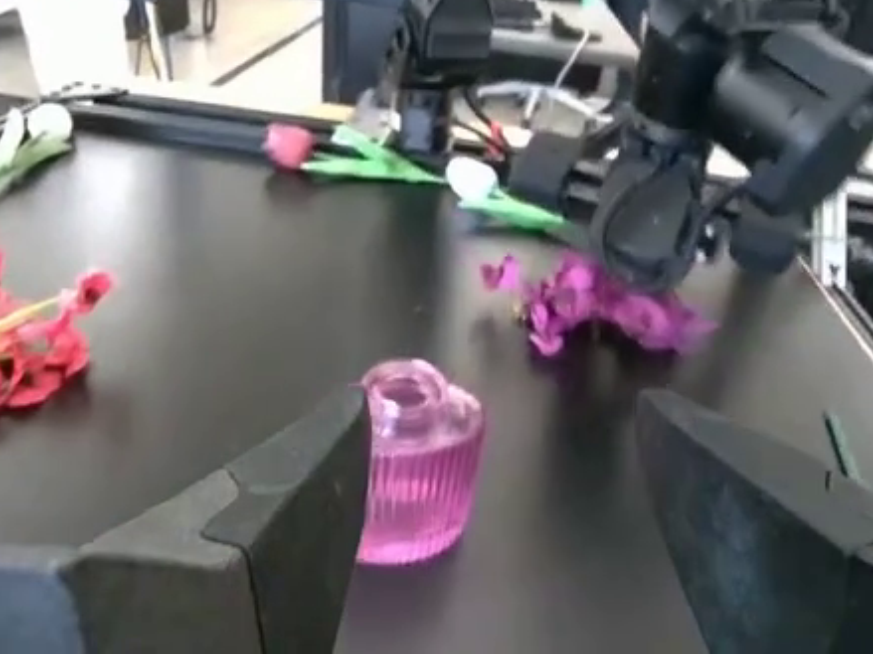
Relative to the gripper, how far over to the left or right is the ribbed pink vase at <428, 416>, in meters?
Answer: Probably 0.02 m to the left.
What is the forward (approach-axis) distance from the jaw tips to the ribbed pink vase at <428, 416>, in meters?
Answer: I'd say 0.12 m.
vertical distance from gripper axis to the ribbed pink vase at <428, 416> (tool frame), in meters?
Answer: You need 0.07 m down.
